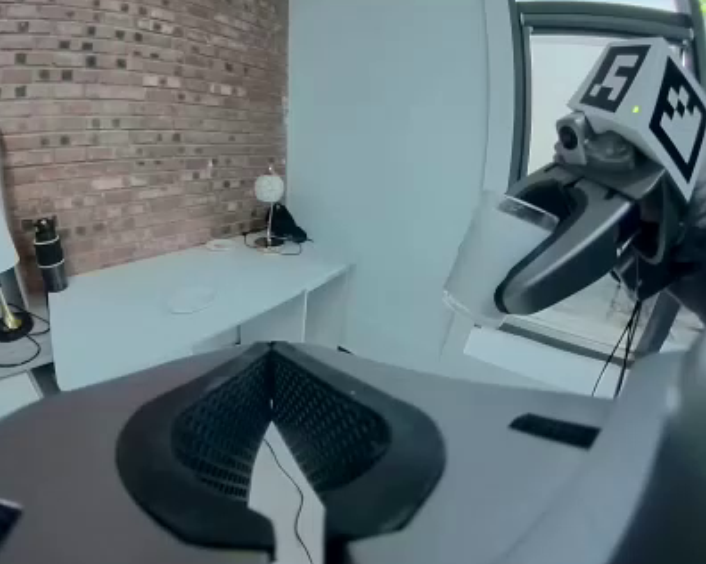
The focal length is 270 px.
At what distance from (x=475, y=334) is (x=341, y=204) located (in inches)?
35.70

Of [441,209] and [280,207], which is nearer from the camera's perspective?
[441,209]

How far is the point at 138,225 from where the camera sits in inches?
32.72

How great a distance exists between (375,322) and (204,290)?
3.103ft

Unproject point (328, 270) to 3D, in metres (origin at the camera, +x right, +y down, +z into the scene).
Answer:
(-0.096, -0.046, 1.116)

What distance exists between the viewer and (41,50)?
10.03 inches

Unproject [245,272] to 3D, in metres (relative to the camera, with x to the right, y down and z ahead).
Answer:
(-0.409, -0.027, 0.983)

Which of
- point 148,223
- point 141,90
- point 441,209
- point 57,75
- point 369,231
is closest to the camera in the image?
point 57,75

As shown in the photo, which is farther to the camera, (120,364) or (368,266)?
(368,266)

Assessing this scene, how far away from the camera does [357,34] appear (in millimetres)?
976

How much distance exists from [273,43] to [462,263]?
1.581 meters

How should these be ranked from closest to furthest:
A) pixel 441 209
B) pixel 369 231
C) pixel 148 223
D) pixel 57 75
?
pixel 57 75
pixel 148 223
pixel 441 209
pixel 369 231

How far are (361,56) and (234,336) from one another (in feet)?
5.380

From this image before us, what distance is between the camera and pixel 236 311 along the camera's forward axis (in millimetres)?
754

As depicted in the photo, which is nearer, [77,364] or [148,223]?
[77,364]

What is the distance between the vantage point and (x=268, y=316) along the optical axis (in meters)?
1.247

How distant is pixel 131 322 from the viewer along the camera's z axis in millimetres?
585

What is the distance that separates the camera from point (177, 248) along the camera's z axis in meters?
1.033

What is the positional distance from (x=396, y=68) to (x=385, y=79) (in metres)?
0.068

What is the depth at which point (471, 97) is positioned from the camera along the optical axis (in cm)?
92.0

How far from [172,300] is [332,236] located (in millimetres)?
928

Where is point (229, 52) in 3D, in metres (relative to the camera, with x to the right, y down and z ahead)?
(-0.515, -1.055, 0.857)

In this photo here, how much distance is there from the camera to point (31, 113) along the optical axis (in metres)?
0.329
